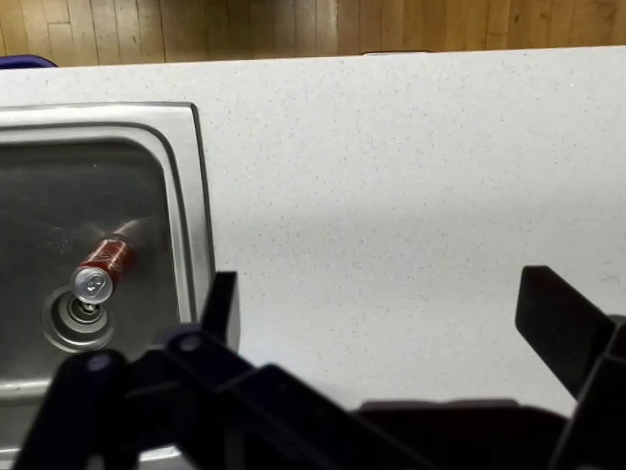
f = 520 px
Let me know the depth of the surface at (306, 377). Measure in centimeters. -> 70.7
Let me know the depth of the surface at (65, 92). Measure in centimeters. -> 56.2
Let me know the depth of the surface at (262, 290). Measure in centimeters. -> 66.1
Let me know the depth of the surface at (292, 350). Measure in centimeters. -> 69.3
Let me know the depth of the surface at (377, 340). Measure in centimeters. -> 70.3
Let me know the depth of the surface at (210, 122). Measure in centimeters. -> 59.1
